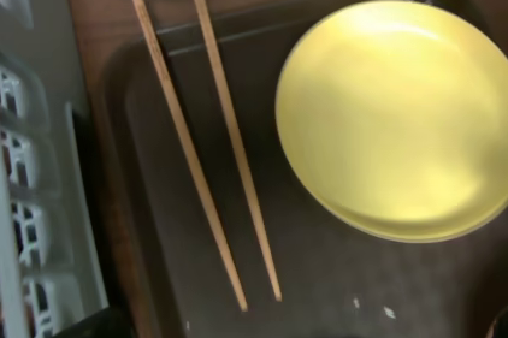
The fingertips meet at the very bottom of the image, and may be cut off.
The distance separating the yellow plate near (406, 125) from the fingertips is 22 cm.
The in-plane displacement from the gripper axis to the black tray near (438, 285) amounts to 9 cm to the right and 10 cm down.
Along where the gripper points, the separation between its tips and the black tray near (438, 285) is 14 cm.
